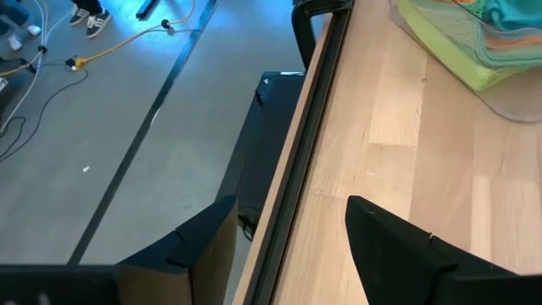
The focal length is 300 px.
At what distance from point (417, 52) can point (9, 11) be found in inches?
141.45

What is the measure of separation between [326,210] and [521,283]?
0.251 m

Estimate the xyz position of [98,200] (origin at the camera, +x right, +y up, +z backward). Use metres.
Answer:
(-0.937, -0.260, -1.590)

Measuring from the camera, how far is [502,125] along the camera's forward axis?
10.87 inches

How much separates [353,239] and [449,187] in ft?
0.699

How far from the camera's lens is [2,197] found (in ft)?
6.065

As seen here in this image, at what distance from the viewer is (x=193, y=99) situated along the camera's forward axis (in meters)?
1.759

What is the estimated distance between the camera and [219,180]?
142.5 centimetres

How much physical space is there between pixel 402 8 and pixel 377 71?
0.305ft

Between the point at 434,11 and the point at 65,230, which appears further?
the point at 65,230

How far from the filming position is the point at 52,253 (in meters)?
1.505

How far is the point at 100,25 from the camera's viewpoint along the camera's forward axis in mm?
2587

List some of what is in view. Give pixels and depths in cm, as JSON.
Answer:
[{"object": "black frame rail", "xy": [311, 146], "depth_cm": 31.8}, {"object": "teal towel", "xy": [523, 12], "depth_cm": 28.9}, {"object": "lime green towel", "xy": [449, 53], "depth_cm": 31.6}]

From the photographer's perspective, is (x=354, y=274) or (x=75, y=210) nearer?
(x=354, y=274)

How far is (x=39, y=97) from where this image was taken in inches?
91.02

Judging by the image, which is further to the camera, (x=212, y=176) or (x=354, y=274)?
(x=212, y=176)

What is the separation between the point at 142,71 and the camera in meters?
2.049

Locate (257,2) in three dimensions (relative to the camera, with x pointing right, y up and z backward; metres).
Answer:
(-0.092, 1.031, -2.058)
